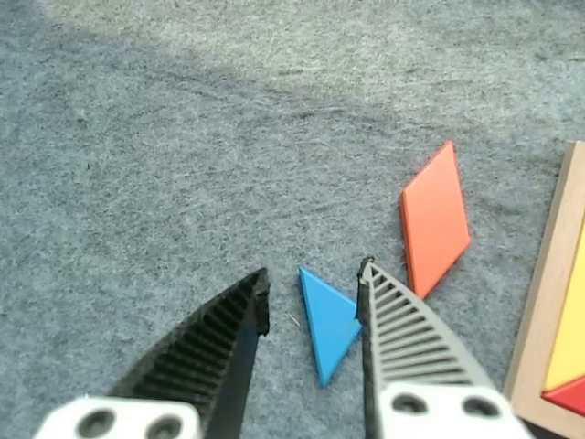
In this photo, does the point at (203, 75) lie less than 40 centimeters from the point the shot was taken from?
yes
Report the depth value at the small light blue triangle seen at (328, 323). (in cm)
The small light blue triangle seen at (328, 323) appears at a camera distance of 16.4 centimeters.
Report the point-to-point distance between the point at (442, 198) and the small light blue triangle seen at (328, 323). (in cm)
The point at (442, 198) and the small light blue triangle seen at (328, 323) sit about 7.2 centimeters from each other.
Determine whether the point at (94, 203) is located at a distance greater than 30 centimeters from the camera.
no
